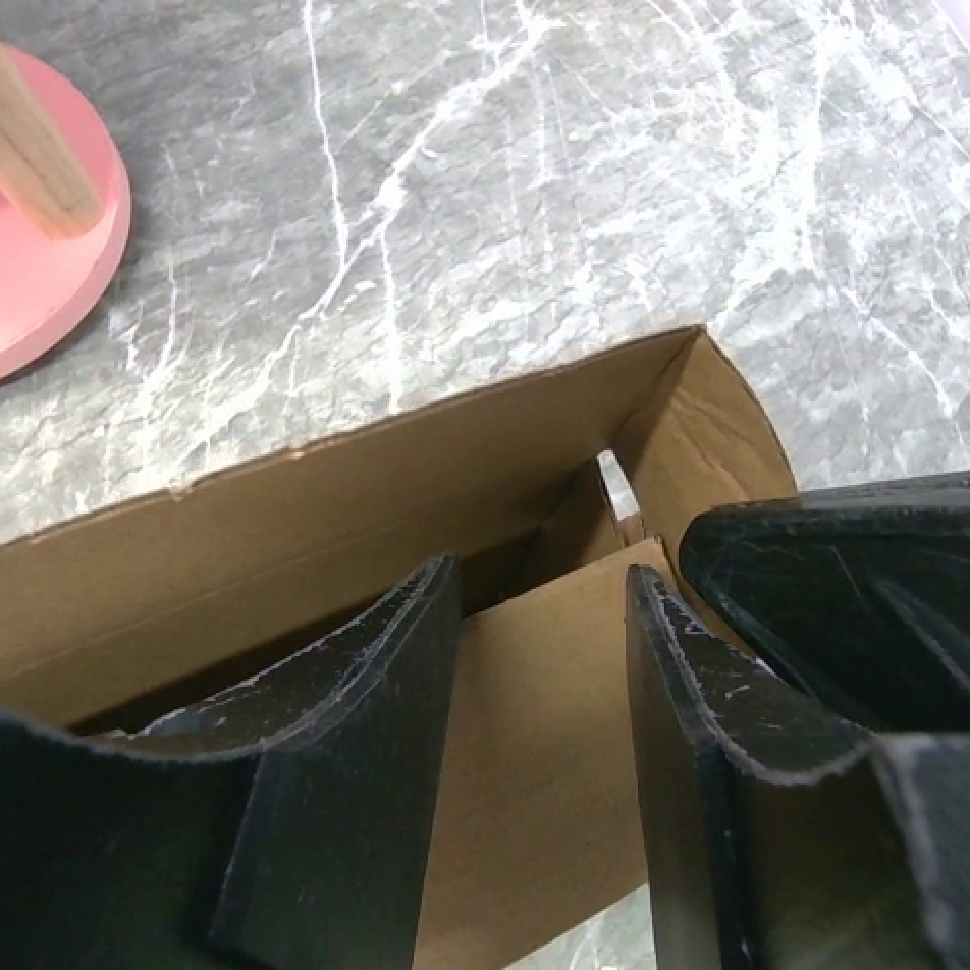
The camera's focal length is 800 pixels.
the box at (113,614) L-R distance from jaws = left: 7.7 centimetres
